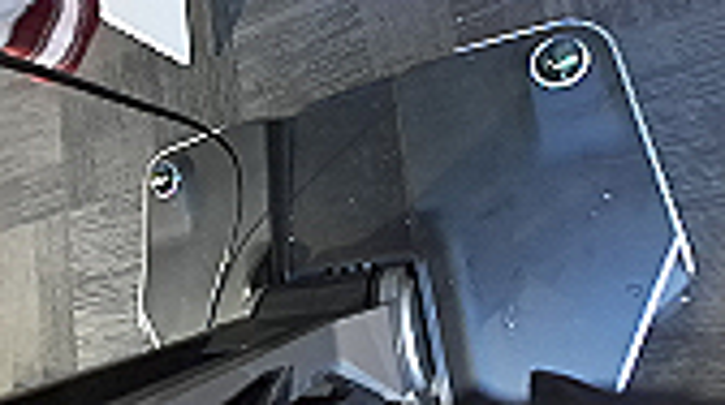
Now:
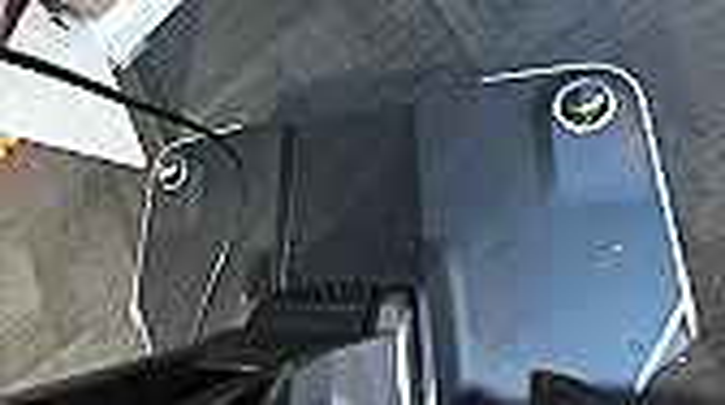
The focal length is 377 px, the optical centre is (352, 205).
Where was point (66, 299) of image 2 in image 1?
[86, 166]
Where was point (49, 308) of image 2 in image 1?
[69, 168]
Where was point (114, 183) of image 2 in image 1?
[154, 68]
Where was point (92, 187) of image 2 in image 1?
[132, 65]
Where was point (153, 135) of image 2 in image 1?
[203, 32]
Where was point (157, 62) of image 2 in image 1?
out of view
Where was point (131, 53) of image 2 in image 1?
out of view
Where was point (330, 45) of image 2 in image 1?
out of view
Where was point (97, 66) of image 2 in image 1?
out of view
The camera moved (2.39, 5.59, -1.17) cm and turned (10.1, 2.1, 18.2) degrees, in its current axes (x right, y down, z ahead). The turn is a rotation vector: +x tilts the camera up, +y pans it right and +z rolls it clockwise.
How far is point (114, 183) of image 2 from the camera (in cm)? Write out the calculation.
In image 1: (154, 68)
Lens distortion: small
Without the rotation = (154, 68) rotated by (-10.1, -2.1, -18.2) degrees = (121, 205)
Parallax in y = 205 - 183 = 22 px
Pixels from centre = 205 - 205 = 0 px
Depth = (focal length · move down - pixels from centre · move ahead) / parallax = (377 · 5.59 - 0 · (-1.17)) / 22 = (2107.43 - 0) / 22 = 2107.43 / 22 = 95.8 cm
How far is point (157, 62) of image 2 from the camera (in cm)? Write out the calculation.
In image 1: out of view, so can't triangulate
Depth ≈ 94.9 cm
